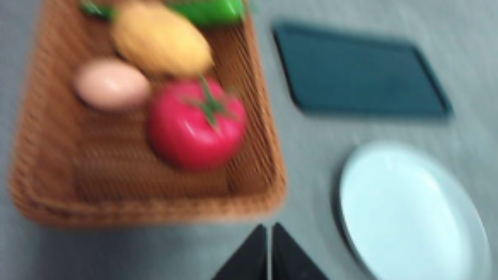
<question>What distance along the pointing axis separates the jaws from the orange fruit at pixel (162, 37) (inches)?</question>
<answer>10 inches</answer>
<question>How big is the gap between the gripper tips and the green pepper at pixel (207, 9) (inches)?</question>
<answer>13 inches</answer>
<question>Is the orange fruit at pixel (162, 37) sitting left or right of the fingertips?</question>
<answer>left</answer>
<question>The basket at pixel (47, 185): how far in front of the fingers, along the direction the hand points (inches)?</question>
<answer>5 inches</answer>
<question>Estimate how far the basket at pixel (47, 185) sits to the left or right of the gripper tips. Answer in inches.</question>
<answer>left by 6 inches</answer>
